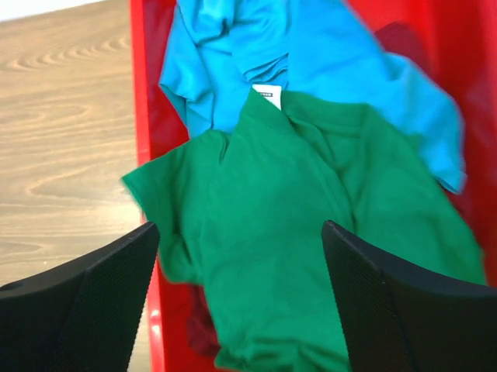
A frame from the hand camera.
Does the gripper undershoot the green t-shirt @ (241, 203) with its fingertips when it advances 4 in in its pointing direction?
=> no
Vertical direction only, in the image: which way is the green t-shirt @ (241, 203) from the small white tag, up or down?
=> down
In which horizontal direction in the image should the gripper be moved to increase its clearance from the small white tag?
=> left
